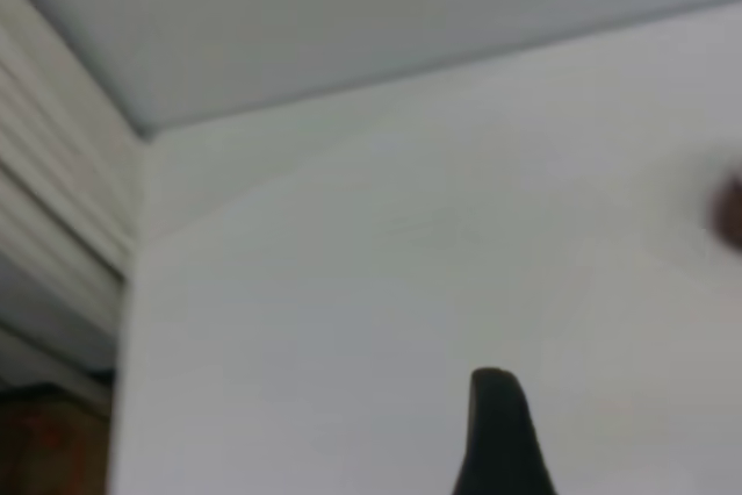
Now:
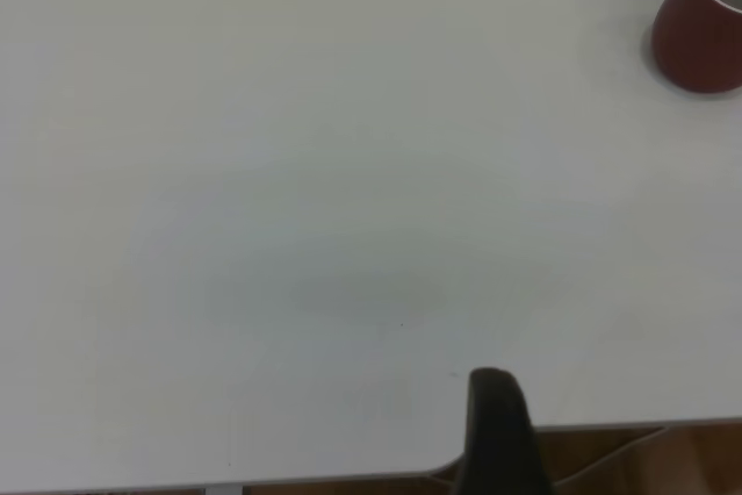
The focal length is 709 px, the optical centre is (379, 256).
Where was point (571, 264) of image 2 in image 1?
[677, 444]
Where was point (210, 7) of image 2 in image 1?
[342, 250]
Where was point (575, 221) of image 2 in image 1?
[674, 403]
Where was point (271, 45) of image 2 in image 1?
[394, 276]
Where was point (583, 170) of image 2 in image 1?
[674, 353]
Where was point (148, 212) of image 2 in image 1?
[326, 439]
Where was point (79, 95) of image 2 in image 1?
[258, 345]
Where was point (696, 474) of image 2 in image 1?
out of view
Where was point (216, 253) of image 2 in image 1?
[384, 469]
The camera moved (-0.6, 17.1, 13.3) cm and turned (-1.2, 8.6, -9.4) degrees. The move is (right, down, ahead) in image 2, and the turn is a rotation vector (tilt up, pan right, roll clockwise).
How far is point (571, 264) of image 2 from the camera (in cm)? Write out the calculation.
Match in image 1: (677, 444)
Lens distortion: small
Without the rotation = (677, 444) rotated by (1.2, -8.6, 9.4) degrees = (526, 455)
Shift in y = 455 - 264 = 191 px
Pixels from centre = 455 - 256 = 199 px
Depth = (focal length * move down - pixels from centre * move ahead) / shift = (709 * 17.1 - 199 * 13.3) / 191 = (12123.9 - 2646.7) / 191 = 9477.2 / 191 = 49.6 cm
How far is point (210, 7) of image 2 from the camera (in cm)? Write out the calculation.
Match in image 1: (342, 250)
Lens distortion: small
Without the rotation = (342, 250) rotated by (1.2, -8.6, 9.4) degrees = (237, 220)
Shift in y = 220 - 7 = 213 px
Pixels from centre = 220 - 256 = -36 px
Depth = (focal length * move down - pixels from centre * move ahead) / shift = (709 * 17.1 - (-36) * 13.3) / 213 = (12123.9 - (-478.8)) / 213 = 12602.7 / 213 = 59.2 cm
